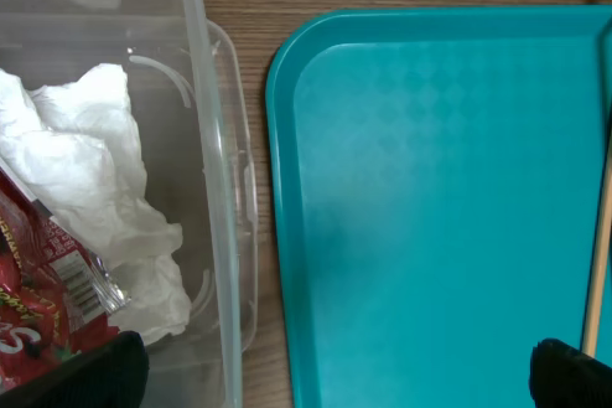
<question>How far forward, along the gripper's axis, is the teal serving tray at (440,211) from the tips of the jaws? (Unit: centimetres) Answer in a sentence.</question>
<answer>Along where the gripper points, the separation between its tips and the teal serving tray at (440,211) is 16.0 centimetres.</answer>
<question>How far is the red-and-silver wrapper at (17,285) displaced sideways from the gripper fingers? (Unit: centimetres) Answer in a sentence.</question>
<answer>The arm's lateral step to align the jaws with the red-and-silver wrapper at (17,285) is 12.7 centimetres to the left.</answer>
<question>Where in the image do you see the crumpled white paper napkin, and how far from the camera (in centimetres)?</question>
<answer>(99,149), 18.6 centimetres</answer>
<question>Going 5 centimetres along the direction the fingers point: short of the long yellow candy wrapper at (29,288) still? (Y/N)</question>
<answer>I can't find the long yellow candy wrapper in this picture.</answer>
